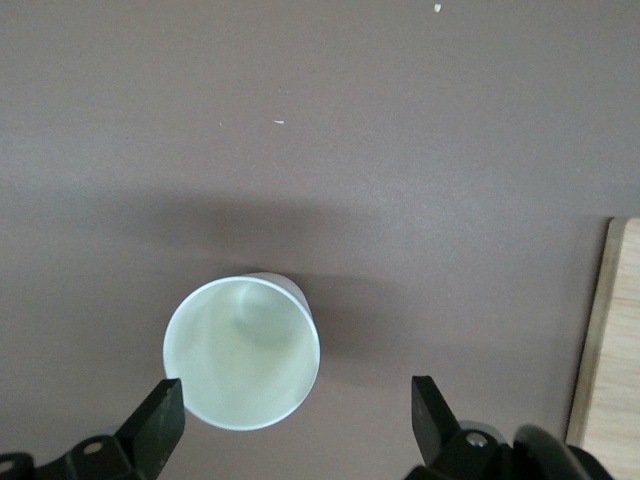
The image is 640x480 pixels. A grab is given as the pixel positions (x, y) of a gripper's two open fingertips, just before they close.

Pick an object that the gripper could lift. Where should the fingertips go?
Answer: [[182, 289], [321, 382]]

